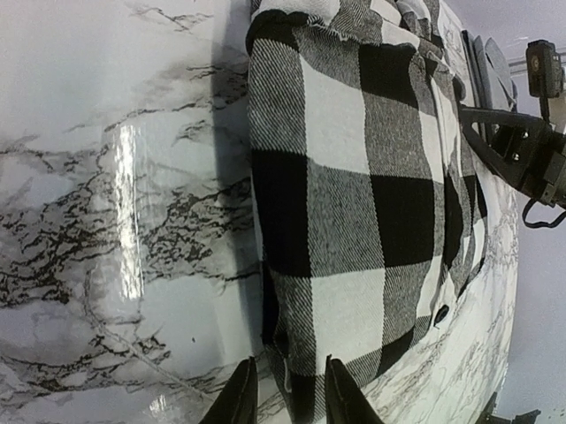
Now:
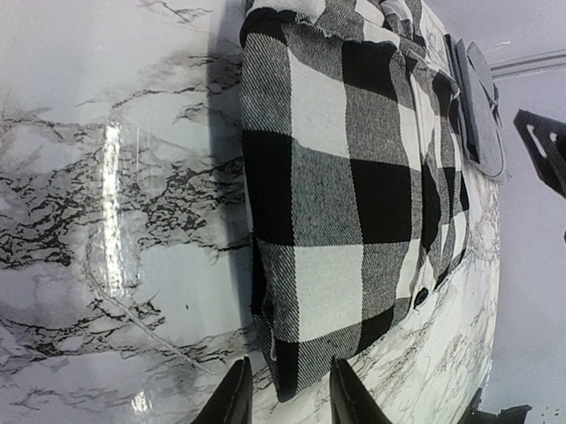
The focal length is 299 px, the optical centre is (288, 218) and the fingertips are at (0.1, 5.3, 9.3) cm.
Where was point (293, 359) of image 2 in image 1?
[310, 392]
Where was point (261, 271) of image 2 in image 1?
[274, 302]
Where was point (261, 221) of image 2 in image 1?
[274, 251]
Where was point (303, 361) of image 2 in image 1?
[320, 394]
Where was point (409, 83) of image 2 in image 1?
[429, 88]
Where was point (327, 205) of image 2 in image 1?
[346, 228]
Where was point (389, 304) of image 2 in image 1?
[410, 325]
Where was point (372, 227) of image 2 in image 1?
[394, 248]
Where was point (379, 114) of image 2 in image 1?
[400, 123]
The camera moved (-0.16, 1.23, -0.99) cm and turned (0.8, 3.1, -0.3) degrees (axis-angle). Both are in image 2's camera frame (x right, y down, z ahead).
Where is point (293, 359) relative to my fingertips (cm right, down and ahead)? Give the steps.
In image 1: (310, 392)
Lens distortion: too large to triangulate
Estimated depth ≈ 11.0 cm
Right of the camera ≈ 0.2 cm
Down from the camera ≈ 5.6 cm
From the fingertips = (right, down, depth) − fingertips = (0.2, 5.6, 11.0) − (0.1, 5.3, 9.3) = (0.1, 0.3, 1.7) cm
Between the fingers? maybe
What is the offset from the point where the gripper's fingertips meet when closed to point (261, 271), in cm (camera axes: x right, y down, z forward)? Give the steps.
In image 1: (274, 302)
Lens distortion: small
Without the rotation = (274, 302) rotated by (-0.8, -3.1, 0.3) degrees = (257, 307)
Disparity in y = 307 − 271 = 36 px
Pixels from centre = 307 − 218 = 89 px
Depth = (focal length × move down − pixels from centre × move ahead) / disparity = (299 × 1.23 − 89 × (-0.99)) / 36 = (367.77 − (-88.11)) / 36 = 455.88 / 36 = 12.7 cm
Right of the camera = (x − centre x) × depth / focal length = (261 − 288) × 12.7 / 299 = -1.1 cm
Down from the camera = (y − centre y) × depth / focal length = (271 − 218) × 12.7 / 299 = 2.3 cm
From the fingertips = (right, down, depth) − fingertips = (-1.1, 2.3, 12.7) − (0.1, 5.3, 9.3) = (-1.2, -3.0, 3.4) cm
Between the fingers? no
